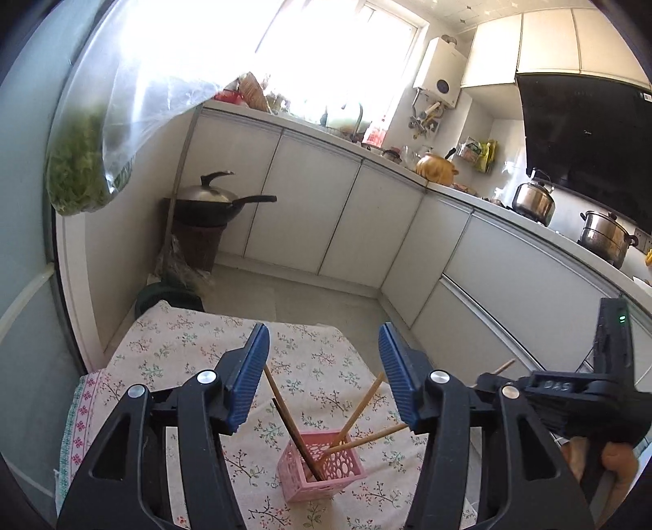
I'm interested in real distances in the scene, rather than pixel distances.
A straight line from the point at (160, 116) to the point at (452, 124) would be 190.3 centimeters long.
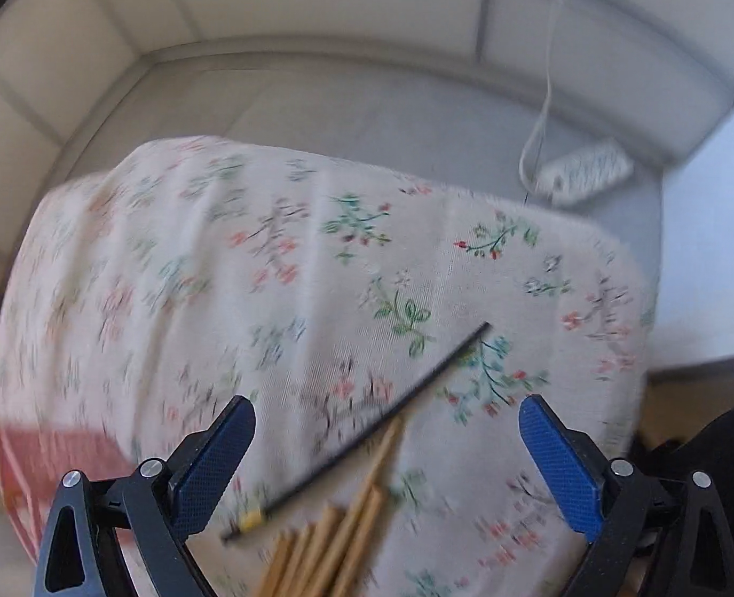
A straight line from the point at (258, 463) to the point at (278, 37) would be 82.1 centimeters long.
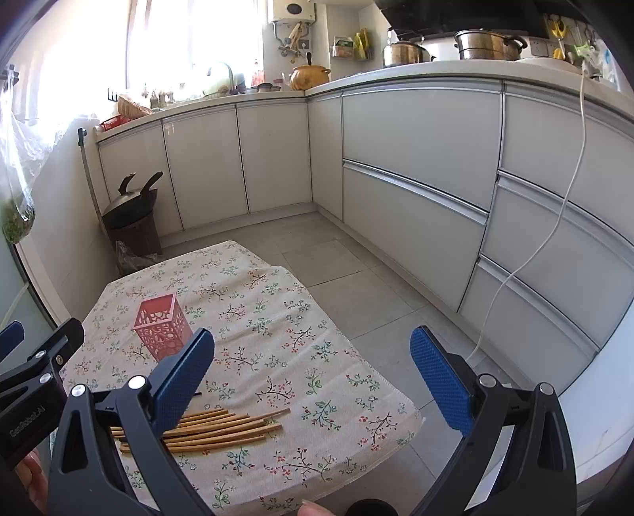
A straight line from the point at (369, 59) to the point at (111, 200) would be 185.2 centimeters long.
